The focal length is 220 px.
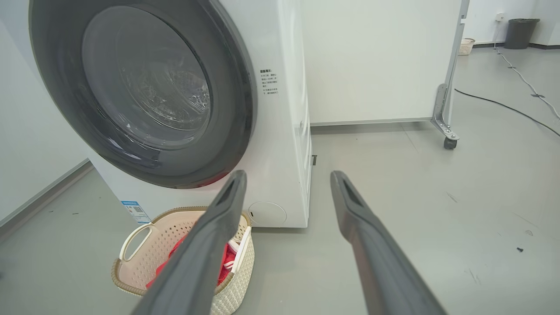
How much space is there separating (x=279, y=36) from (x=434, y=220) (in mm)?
620

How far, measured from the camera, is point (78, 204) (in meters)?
0.912

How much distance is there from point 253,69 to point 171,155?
28.2 centimetres

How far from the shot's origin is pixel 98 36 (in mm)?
403

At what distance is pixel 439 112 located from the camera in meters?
0.921

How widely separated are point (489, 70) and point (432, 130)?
119.5cm

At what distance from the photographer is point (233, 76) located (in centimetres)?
34.9

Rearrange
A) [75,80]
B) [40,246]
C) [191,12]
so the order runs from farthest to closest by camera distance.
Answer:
[40,246] > [75,80] > [191,12]

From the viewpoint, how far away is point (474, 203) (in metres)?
0.608

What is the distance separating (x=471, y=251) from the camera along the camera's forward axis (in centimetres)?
49.3

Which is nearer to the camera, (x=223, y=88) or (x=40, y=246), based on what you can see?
(x=223, y=88)

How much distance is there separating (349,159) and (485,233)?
1.559 ft

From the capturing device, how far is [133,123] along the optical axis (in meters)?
0.515

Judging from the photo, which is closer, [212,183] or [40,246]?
[212,183]

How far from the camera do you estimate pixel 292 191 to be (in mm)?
519

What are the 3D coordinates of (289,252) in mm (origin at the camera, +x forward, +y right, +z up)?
(568, 31, -253)

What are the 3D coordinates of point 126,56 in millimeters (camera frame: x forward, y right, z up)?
(430, -307, 203)

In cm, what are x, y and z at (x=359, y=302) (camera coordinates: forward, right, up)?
(44.1, 17.1, -30.4)

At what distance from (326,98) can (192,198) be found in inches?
28.03

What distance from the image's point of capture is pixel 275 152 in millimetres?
464

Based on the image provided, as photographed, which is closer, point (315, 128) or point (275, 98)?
point (275, 98)

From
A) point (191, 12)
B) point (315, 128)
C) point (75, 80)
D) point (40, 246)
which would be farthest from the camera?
point (315, 128)

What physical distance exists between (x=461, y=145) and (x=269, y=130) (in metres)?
0.877
